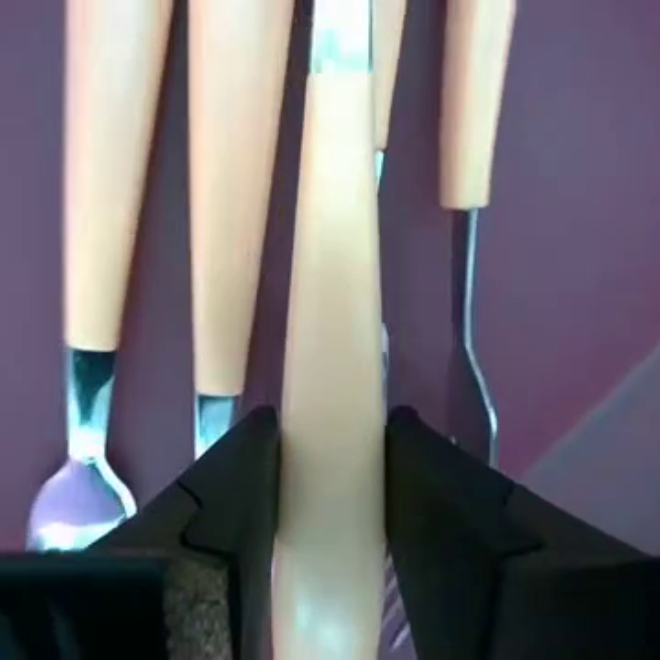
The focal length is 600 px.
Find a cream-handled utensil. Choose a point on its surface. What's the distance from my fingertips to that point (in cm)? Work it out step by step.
Where the fingertips would meet: at (327, 435), depth ≈ 10.9 cm
Cream-handled utensil: at (332, 330), depth ≈ 9.3 cm
Ahead = object depth − fingertip depth = 9.3 − 10.9 = -1.6 cm
Right of the fingertips ≈ -0.1 cm
Down from the fingertips ≈ -1.9 cm
Distance = √(ahead² + right² + down²) = √((-1.6)² + (-0.1)² + (-1.9)²) = 2.5 cm
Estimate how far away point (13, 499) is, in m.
0.144
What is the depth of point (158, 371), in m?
0.132
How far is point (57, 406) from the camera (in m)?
0.138
